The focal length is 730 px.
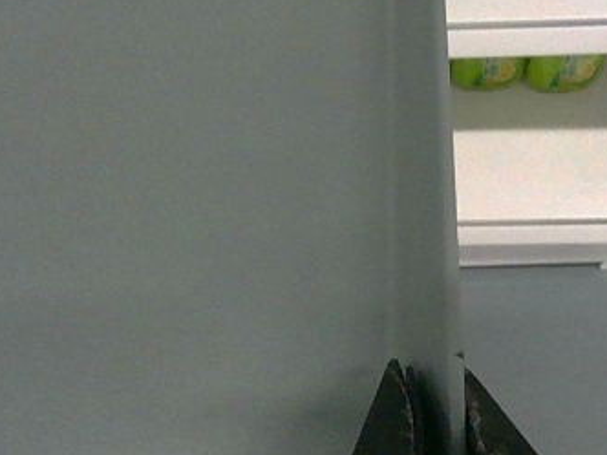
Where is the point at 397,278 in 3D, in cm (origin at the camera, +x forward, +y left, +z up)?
(11.2, -1.5, -0.8)

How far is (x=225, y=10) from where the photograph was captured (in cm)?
14.2

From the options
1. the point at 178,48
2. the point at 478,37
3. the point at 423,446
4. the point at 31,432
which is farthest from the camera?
the point at 478,37

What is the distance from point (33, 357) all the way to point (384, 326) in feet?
0.172

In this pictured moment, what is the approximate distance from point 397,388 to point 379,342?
0.023 meters

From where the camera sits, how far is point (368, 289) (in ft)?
0.363

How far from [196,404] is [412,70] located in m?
0.068

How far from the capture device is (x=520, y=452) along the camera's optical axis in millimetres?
77

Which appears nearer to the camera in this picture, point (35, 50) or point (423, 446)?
point (423, 446)

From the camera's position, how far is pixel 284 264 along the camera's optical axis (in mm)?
115

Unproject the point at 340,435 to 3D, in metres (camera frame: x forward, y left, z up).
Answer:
(0.100, -0.005, -0.029)

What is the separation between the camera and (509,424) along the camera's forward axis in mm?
81

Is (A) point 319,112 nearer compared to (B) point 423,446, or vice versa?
(B) point 423,446

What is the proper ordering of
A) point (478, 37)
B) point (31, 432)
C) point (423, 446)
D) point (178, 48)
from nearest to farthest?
point (423, 446) < point (31, 432) < point (178, 48) < point (478, 37)

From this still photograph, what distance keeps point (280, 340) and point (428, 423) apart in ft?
0.089

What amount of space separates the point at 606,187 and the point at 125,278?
2.878 feet

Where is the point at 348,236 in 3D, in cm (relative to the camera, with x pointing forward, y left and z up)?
(11.5, -0.7, -0.1)

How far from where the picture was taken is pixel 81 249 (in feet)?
0.393

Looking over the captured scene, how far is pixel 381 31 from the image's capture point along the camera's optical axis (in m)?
0.134

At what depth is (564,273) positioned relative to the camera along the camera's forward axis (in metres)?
1.008

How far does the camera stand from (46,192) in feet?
0.413

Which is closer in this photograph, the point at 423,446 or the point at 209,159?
the point at 423,446

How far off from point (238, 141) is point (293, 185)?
0.53 inches
